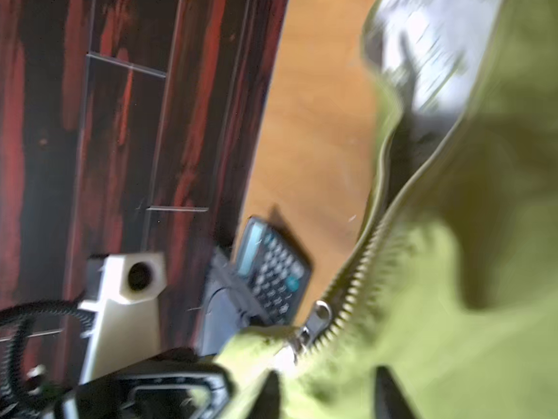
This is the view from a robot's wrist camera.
I'm aiming for the dark calculator at x=276, y=274: left or right from here?
To bring the tool in line with the dark calculator at x=276, y=274, nudge it left.
I want to know the distance between the gripper fingertips and the small metal zipper slider at x=317, y=317. Answer in centimetres.
The straight-line distance between the gripper tips and the small metal zipper slider at x=317, y=317 is 8.8 centimetres.
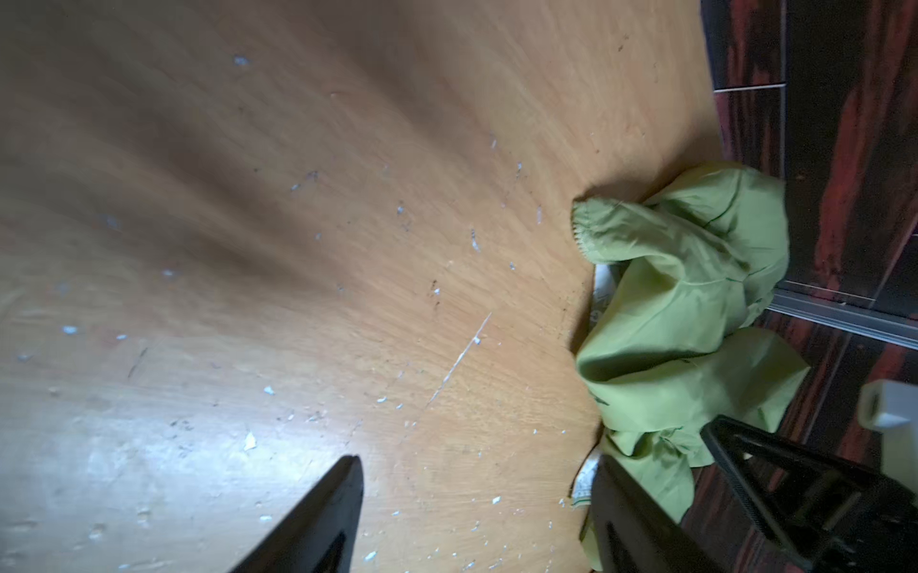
I'm aiming for the jacket at x=685, y=277: left or right from here?
To bring the tool in line with the jacket at x=685, y=277, nudge it right.
